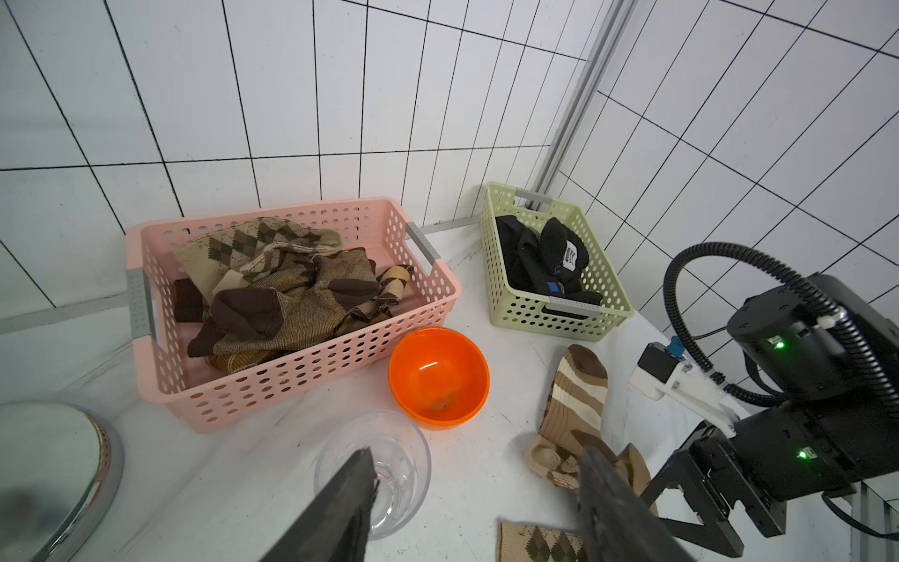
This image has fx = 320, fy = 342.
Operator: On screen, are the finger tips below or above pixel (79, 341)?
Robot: Below.
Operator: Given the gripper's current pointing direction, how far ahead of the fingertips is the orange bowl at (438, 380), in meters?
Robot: 0.225 m.
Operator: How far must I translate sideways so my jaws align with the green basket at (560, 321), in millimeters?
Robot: Right: 146 mm.
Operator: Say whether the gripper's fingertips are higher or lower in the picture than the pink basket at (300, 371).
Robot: Lower.
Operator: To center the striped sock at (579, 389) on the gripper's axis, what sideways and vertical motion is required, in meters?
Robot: Right: 0.157 m; down: 0.230 m.
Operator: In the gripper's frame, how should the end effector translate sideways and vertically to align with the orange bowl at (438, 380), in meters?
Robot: Left: 0.030 m; down: 0.181 m.
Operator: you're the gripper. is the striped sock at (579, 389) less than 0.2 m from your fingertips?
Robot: No.
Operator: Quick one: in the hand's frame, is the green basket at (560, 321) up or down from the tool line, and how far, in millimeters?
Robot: Down: 179 mm.
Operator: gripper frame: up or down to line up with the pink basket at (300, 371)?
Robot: Down.
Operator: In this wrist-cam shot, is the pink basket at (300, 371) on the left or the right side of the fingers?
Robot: Left.
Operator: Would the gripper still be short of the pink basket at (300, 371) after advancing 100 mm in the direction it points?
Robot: Yes.
